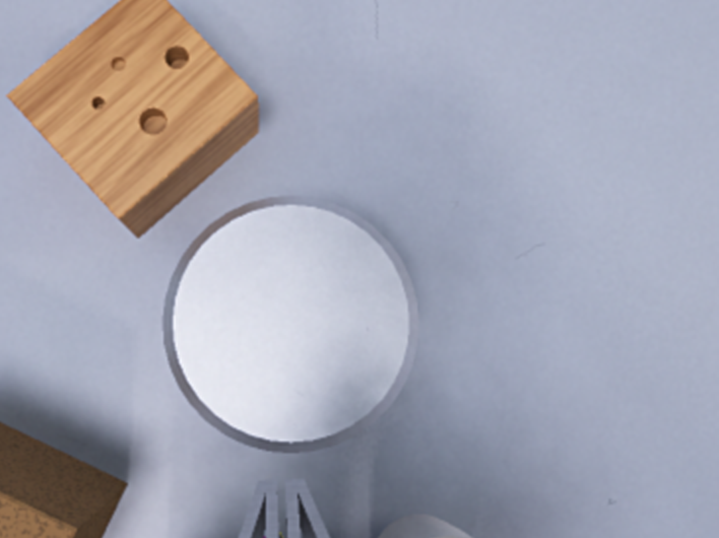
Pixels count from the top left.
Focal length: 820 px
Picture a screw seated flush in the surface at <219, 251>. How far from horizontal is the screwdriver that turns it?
About 90 degrees.

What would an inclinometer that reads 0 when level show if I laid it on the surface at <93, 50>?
About 0 degrees.

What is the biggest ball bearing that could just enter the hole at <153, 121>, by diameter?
About 0.009 m.

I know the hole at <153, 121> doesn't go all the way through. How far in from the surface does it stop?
About 0.009 m.

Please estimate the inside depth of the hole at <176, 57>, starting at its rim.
About 0.013 m.

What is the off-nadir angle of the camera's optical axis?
About 9 degrees.

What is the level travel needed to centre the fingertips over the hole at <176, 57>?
About 0.127 m.

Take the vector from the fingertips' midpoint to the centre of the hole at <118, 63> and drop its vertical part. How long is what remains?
About 0.131 m.

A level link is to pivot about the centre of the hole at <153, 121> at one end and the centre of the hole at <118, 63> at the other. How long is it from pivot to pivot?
About 0.023 m.

